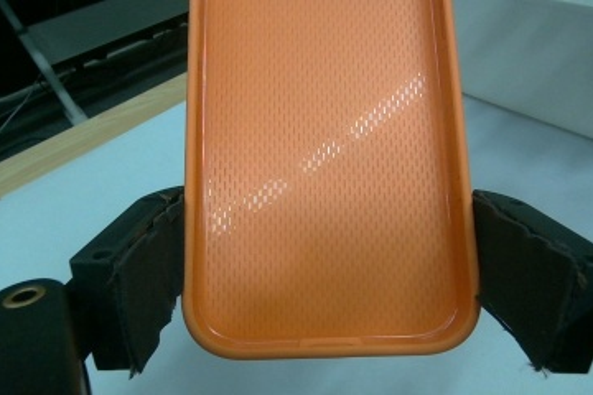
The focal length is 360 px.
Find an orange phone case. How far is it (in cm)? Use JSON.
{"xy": [326, 165], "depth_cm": 9.4}
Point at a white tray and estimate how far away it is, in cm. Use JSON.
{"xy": [552, 66], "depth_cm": 26.5}
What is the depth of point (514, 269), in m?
0.07
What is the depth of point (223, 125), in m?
0.10
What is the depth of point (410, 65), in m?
0.10
